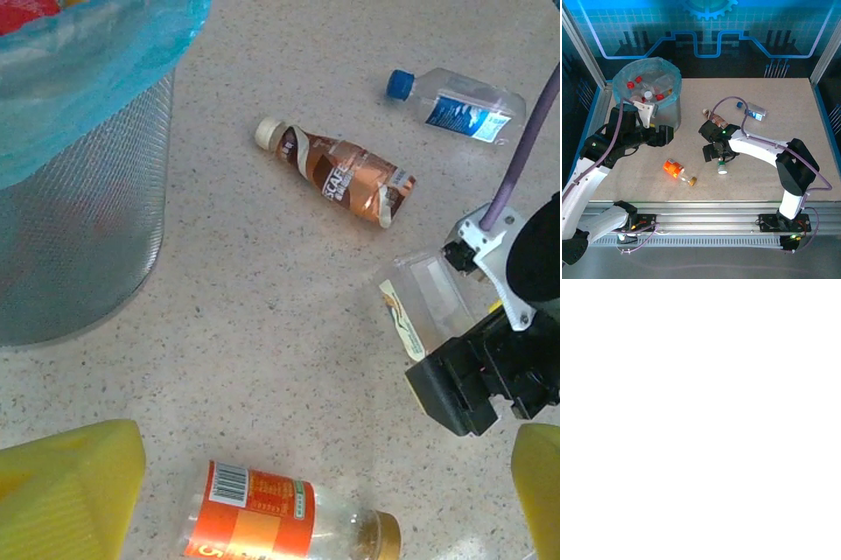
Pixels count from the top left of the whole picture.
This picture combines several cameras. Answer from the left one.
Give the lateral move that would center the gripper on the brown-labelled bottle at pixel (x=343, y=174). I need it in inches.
Best guess: 0.6 inches right.
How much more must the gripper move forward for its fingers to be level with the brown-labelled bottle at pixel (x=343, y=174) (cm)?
Estimated 35.8 centimetres.
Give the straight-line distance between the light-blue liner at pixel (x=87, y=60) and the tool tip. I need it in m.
The gap is 0.124 metres.
